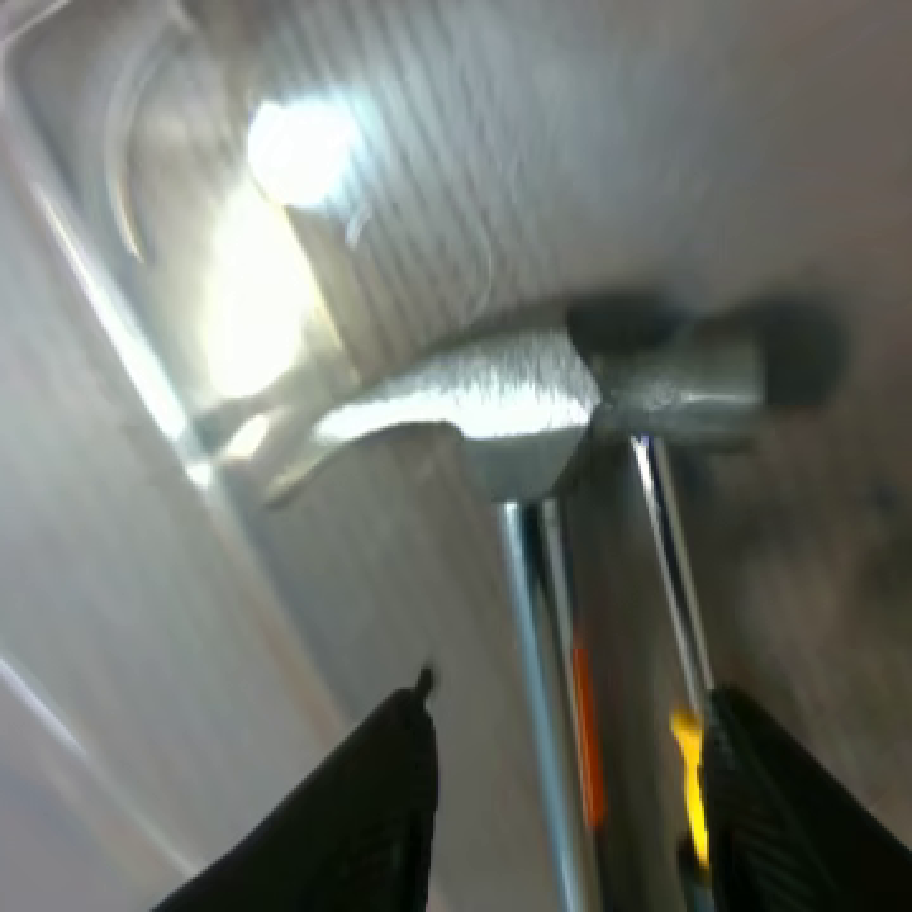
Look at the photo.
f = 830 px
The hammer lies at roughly 11.2cm from the camera.
